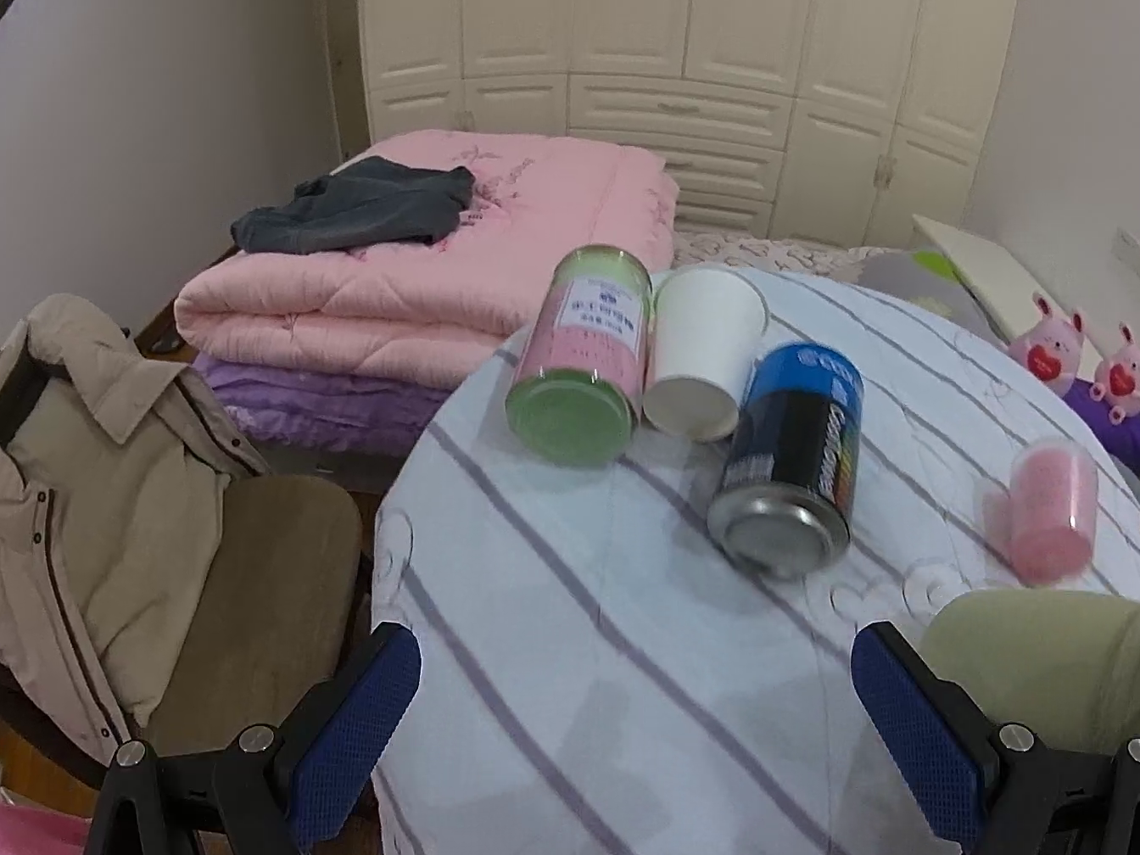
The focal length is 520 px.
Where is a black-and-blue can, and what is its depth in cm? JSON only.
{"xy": [787, 487], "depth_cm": 20.1}
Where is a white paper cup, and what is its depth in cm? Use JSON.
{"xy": [712, 315], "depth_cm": 27.5}
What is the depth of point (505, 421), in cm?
29.5
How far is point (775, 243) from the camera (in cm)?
144.9
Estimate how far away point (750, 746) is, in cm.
18.4
